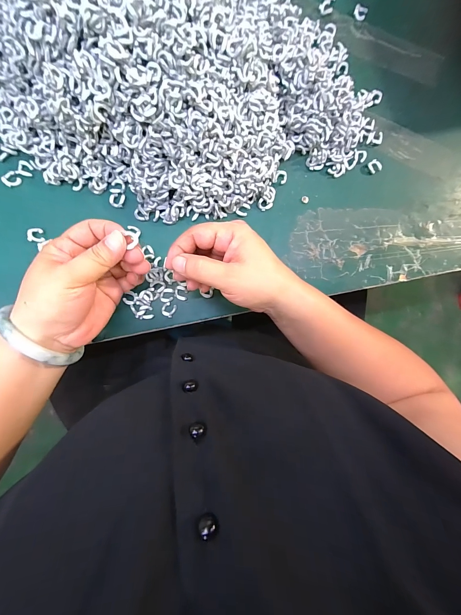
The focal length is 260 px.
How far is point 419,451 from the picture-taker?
0.167m

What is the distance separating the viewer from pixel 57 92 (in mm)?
232

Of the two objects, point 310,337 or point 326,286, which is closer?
point 310,337

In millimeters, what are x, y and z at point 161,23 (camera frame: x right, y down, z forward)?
(-61, -251, 230)

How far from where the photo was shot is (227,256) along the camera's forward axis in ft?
0.725

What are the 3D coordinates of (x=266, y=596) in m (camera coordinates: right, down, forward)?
(0.016, 0.130, 0.117)

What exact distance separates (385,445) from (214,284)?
0.163 meters

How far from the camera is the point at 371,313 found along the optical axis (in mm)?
1036

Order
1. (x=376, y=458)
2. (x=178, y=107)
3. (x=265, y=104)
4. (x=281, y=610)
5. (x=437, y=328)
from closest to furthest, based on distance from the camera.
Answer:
(x=281, y=610), (x=376, y=458), (x=178, y=107), (x=265, y=104), (x=437, y=328)

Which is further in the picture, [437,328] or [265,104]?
[437,328]

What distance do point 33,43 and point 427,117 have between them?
1.409 feet

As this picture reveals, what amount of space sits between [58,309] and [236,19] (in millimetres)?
323

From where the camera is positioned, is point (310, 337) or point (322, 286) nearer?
point (310, 337)

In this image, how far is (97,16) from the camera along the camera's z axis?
0.215m

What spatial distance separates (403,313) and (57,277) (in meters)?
1.245

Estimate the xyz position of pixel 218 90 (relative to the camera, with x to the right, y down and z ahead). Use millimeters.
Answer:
(-12, -207, 248)

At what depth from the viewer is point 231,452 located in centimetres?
15.5

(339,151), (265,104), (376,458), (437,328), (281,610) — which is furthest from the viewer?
(437,328)

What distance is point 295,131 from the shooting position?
0.965 feet

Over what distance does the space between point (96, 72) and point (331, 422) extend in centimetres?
34.2

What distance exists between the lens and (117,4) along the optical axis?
8.73 inches

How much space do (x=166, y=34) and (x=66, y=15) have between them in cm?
8.0

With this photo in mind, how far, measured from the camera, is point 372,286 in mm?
321
